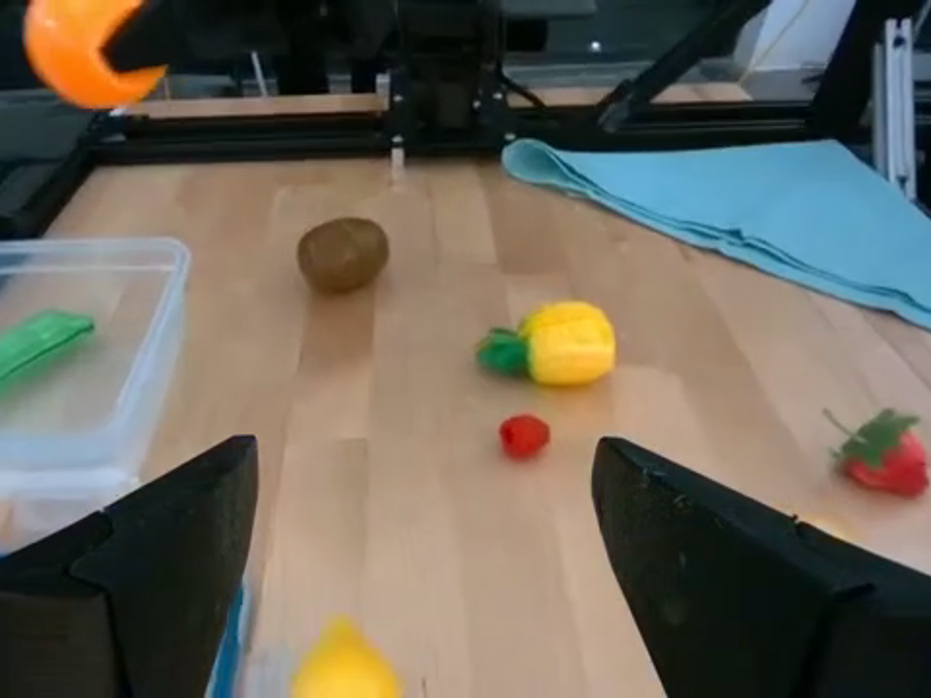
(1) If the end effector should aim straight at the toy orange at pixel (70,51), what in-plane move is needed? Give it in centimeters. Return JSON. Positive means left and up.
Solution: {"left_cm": 13.5, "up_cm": 8.5}
